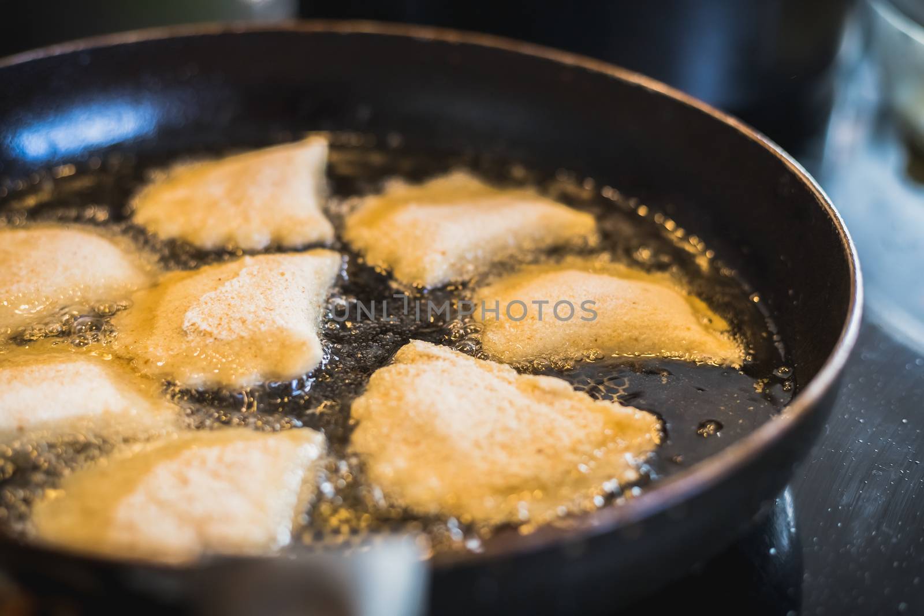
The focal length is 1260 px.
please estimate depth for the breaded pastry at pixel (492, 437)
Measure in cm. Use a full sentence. From the viewpoint of this photo, the breaded pastry at pixel (492, 437) is 35.4 cm away.
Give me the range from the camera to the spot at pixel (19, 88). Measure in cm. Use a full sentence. In camera coordinates, the spot at pixel (19, 88) has a depth of 46.9 cm.
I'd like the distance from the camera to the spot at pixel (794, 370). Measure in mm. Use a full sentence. Measured from the camera, the spot at pixel (794, 370) is 395 mm away.
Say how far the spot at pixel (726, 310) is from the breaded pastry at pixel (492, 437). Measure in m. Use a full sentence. The spot at pixel (726, 310) and the breaded pastry at pixel (492, 437) sit about 0.109 m from each other.
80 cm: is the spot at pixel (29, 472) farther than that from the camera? Nope.
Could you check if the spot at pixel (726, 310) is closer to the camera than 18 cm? Nope.
